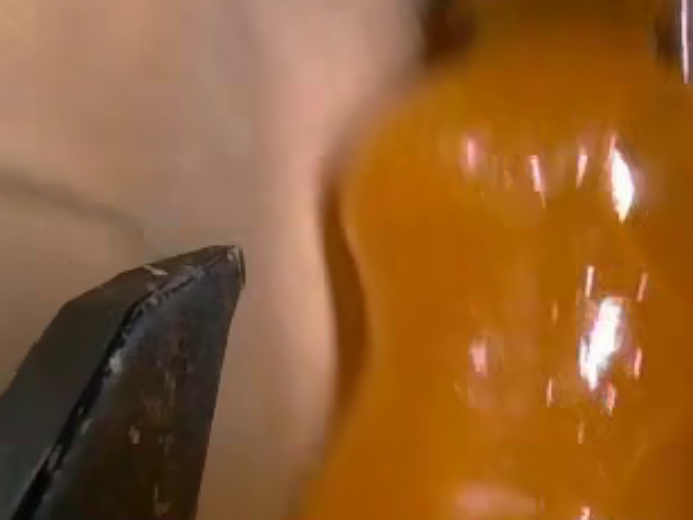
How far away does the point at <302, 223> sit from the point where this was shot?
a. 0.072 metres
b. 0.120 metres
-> b
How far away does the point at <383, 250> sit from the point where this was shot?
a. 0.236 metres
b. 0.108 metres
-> b
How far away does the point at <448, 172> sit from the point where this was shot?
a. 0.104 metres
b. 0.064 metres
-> a
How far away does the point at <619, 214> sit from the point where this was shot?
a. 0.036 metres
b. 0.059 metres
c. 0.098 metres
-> c
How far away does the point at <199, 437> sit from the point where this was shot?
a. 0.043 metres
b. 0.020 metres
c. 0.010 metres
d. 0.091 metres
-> d
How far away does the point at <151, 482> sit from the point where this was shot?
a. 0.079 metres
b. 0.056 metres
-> a
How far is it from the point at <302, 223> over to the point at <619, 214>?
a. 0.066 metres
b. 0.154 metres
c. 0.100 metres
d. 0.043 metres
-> d
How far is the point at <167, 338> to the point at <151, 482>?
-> 0.013 metres
